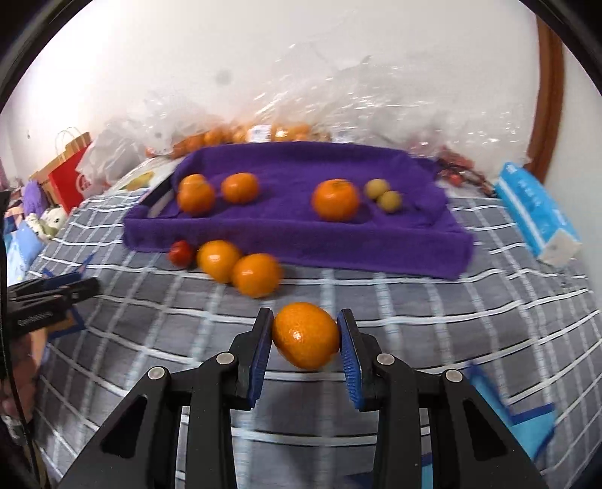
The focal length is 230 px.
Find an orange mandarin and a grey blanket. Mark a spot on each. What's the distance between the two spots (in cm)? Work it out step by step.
Orange mandarin: at (305, 336), depth ≈ 9.8 cm
Grey blanket: at (433, 312), depth ≈ 15.0 cm
Offset in the image plane ≈ 9.5 cm
Depth offset = 15.0 - 9.8 = 5.2 cm
Total distance = sqrt(offset in the image plane^2 + depth offset^2) = sqrt(9.5^2 + 5.2^2) = 10.8 cm
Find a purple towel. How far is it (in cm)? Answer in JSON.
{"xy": [294, 222], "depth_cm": 17.1}
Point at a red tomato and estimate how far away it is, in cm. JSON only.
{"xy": [181, 253], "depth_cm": 17.8}
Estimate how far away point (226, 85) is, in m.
0.406
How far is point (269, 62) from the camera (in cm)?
36.2
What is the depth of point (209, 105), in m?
0.444
